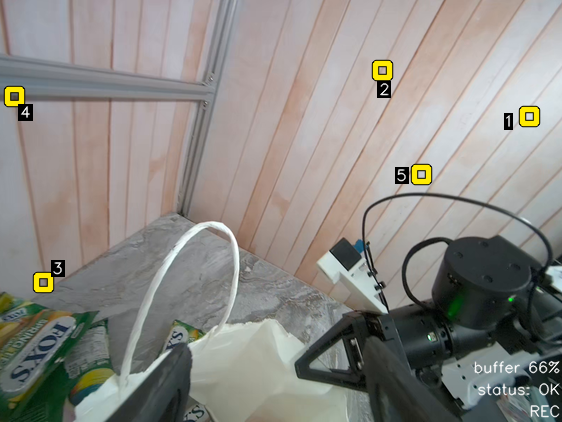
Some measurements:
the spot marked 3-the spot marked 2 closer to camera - The spot marked 3
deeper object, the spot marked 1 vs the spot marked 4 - The spot marked 1
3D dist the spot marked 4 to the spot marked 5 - 80.4 cm
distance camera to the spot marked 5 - 65.1 cm
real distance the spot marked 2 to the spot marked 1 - 34.5 cm
